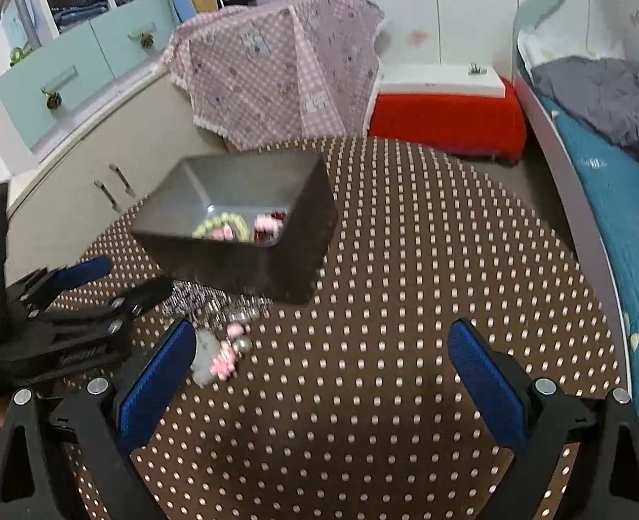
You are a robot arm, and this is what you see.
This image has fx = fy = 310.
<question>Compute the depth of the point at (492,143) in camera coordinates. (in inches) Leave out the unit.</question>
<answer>45.0</answer>
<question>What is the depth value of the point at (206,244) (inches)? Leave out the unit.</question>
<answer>7.5</answer>
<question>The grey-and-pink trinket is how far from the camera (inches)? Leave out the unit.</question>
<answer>7.9</answer>
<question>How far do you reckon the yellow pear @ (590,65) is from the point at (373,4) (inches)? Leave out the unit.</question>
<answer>not found</answer>
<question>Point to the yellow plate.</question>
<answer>not in frame</answer>
